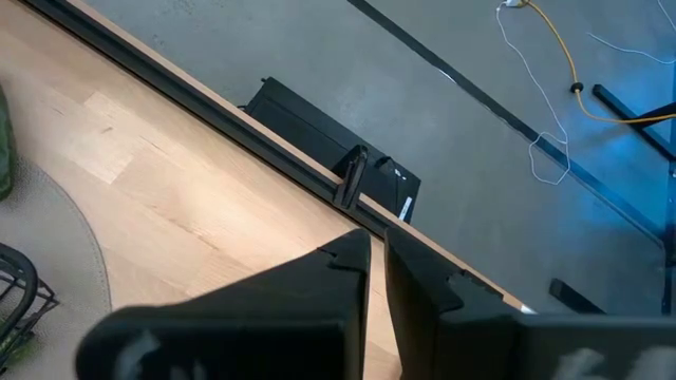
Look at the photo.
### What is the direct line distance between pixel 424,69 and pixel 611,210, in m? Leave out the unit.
1.41

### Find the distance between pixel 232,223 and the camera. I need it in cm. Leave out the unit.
34

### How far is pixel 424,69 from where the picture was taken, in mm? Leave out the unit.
1691

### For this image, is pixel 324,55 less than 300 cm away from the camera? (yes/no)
Yes

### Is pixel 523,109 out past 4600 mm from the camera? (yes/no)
No

